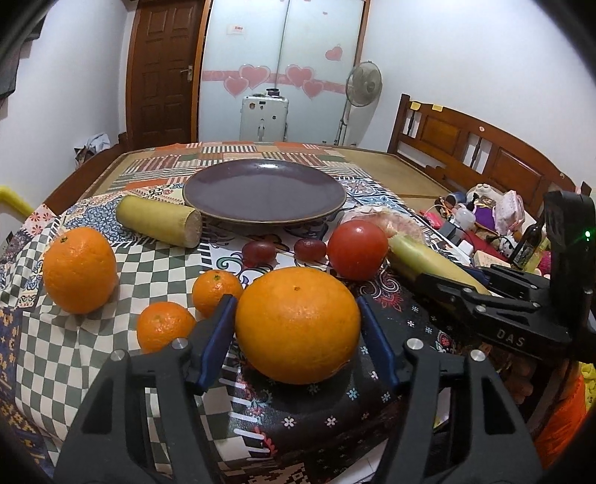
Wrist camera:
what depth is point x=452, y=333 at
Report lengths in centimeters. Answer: 14.2 cm
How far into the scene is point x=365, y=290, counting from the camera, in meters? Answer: 0.174 m
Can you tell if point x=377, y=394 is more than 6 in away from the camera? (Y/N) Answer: N
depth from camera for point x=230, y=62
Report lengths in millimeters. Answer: 1513 mm
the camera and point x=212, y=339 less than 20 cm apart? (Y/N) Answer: Y
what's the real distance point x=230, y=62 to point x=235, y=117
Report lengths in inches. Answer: 21.9 in
